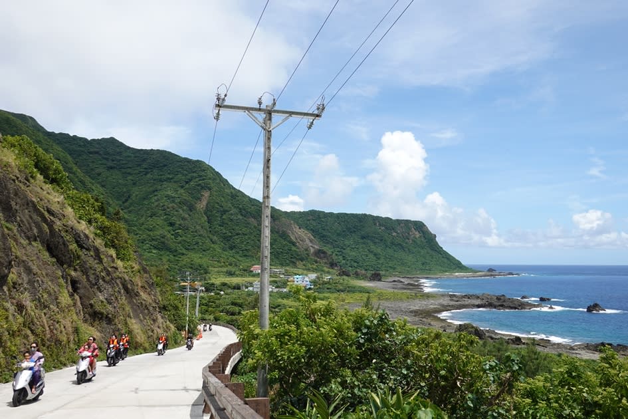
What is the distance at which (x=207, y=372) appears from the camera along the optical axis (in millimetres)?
8406

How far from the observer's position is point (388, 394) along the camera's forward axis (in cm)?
631

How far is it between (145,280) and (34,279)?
21452mm

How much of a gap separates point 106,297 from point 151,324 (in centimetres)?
805

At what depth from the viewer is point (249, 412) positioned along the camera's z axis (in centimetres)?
486

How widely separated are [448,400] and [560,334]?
6649 centimetres

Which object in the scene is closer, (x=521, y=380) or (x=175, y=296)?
(x=521, y=380)

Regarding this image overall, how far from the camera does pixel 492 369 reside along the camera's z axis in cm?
765

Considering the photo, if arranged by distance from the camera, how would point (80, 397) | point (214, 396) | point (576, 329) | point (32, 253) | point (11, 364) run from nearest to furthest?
point (214, 396) < point (80, 397) < point (11, 364) < point (32, 253) < point (576, 329)

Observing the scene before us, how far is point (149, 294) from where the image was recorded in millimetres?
37438

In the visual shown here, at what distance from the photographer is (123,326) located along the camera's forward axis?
26266 mm

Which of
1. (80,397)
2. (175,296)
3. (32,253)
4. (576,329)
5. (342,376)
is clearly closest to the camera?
(342,376)

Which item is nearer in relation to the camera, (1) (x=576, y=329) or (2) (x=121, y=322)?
(2) (x=121, y=322)

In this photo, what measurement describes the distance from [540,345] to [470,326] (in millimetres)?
8268

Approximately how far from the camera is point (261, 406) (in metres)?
5.28

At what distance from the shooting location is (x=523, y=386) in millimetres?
6898

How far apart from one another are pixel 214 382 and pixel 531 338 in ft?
198

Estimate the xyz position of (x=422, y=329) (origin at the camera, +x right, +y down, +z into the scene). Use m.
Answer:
(2.43, 2.67, 9.58)

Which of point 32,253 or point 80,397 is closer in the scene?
point 80,397

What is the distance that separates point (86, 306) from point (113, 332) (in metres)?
2.38

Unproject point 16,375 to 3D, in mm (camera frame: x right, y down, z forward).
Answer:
(-6683, 3730, 9680)

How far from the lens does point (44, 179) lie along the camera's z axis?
1131 inches

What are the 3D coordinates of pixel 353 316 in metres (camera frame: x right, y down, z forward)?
(0.84, 2.24, 9.03)
